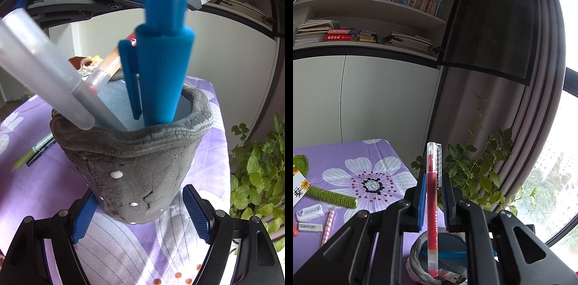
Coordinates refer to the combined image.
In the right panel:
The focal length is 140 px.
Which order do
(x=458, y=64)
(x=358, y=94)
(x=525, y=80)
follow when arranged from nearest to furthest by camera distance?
(x=525, y=80) < (x=358, y=94) < (x=458, y=64)

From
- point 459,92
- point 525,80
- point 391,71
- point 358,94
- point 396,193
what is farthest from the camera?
point 459,92

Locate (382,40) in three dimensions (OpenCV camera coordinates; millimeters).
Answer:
(-329, -638, 610)

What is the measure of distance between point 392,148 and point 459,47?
621 mm

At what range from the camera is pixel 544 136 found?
41.6 centimetres

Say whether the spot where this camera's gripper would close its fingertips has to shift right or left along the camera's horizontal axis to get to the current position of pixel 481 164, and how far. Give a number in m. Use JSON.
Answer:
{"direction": "right", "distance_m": 0.201}

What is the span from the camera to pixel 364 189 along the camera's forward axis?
25.5 cm

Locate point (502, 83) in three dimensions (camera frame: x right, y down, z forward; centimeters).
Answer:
(30.9, -27.1, 52.4)

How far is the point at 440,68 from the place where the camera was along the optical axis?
70.8cm

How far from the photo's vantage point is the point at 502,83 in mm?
523

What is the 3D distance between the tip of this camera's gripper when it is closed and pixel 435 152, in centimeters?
2.8

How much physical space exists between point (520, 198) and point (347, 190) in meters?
0.658

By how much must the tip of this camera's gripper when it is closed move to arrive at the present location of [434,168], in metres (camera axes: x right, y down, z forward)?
(-0.001, -0.010, 0.001)

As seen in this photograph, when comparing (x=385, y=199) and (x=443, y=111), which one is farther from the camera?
(x=443, y=111)

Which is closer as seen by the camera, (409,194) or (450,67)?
(409,194)

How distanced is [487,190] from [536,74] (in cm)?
54.7

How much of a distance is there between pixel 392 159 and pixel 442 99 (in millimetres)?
579

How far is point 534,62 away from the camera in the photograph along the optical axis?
14.97 inches

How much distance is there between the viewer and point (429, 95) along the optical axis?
757 millimetres

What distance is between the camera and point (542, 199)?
59.4cm

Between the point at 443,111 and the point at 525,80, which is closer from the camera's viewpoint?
the point at 525,80

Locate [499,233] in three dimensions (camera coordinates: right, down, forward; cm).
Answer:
(3.6, 5.1, 5.7)

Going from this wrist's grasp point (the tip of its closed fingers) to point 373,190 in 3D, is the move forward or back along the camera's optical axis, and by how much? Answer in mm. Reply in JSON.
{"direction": "forward", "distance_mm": 132}

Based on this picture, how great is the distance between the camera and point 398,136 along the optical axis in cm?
76.3

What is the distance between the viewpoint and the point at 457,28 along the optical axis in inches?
22.24

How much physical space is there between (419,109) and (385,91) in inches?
9.39

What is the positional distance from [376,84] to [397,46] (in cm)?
27.9
